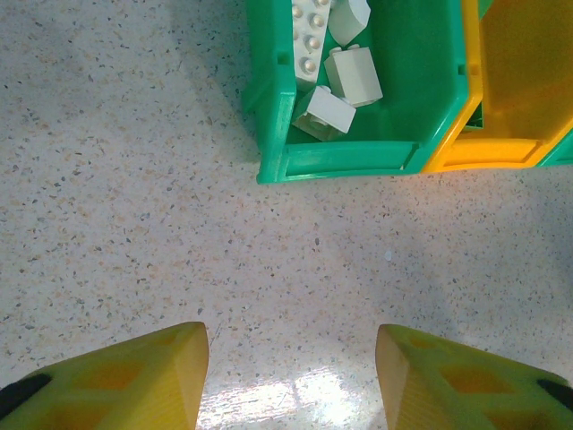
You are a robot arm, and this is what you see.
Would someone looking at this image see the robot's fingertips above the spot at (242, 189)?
Nope.
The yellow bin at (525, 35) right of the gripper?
Yep.
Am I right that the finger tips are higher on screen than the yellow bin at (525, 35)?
Nope.
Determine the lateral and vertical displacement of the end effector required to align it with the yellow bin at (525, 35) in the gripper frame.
19.0 centimeters to the right; 7.5 centimeters up.
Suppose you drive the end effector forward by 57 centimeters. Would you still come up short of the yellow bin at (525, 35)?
Nope.
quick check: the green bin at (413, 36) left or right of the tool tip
Right.
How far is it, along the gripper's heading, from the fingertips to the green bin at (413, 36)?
19.1 centimeters.
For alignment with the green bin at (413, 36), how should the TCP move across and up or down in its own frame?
7.9 centimeters to the right; 7.4 centimeters up.
